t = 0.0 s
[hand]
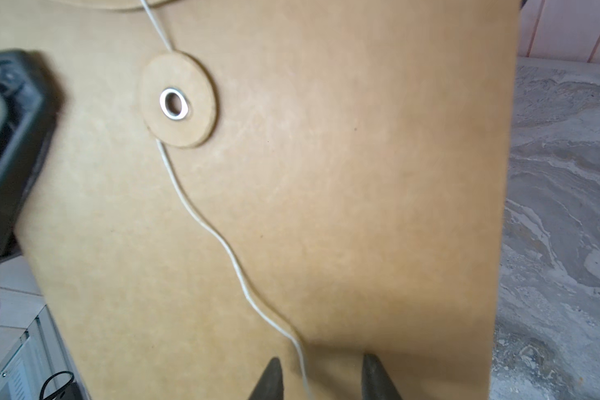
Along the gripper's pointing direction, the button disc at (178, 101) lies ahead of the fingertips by 0.02 m.
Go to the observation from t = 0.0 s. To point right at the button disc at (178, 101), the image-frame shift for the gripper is up.
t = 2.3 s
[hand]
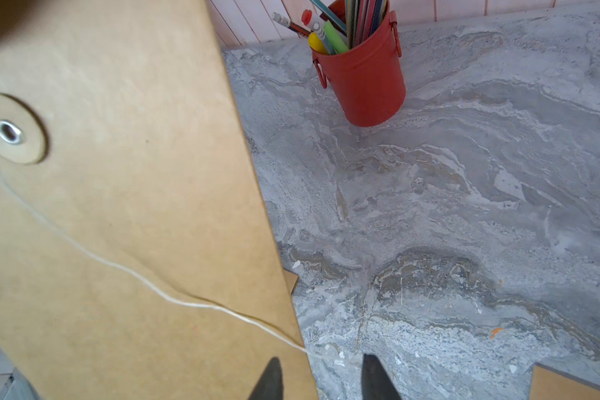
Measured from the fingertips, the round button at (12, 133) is 0.14 m away.
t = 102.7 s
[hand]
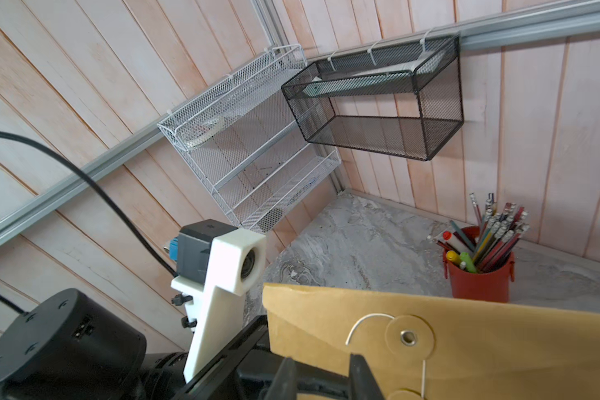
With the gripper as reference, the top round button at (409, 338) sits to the right.
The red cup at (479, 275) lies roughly 0.40 m from the fingertips.
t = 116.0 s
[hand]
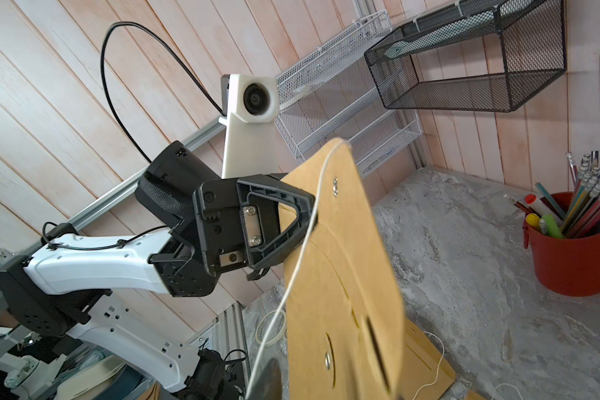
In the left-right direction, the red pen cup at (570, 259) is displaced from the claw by 0.34 m to the right.
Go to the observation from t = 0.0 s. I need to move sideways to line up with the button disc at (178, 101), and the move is 0.04 m to the left.
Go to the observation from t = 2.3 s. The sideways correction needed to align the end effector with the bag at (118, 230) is 0.09 m to the left.
